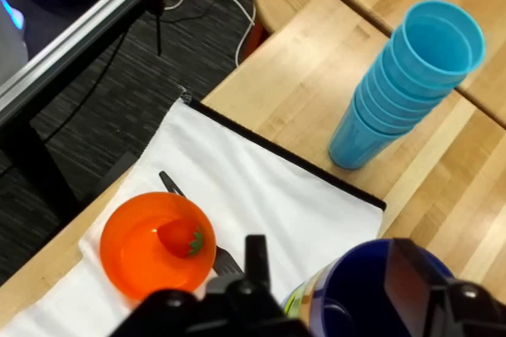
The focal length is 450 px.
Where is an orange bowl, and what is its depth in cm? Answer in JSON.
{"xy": [133, 260], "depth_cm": 49.7}
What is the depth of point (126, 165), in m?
1.459
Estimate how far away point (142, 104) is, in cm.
160.4
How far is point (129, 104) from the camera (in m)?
1.592
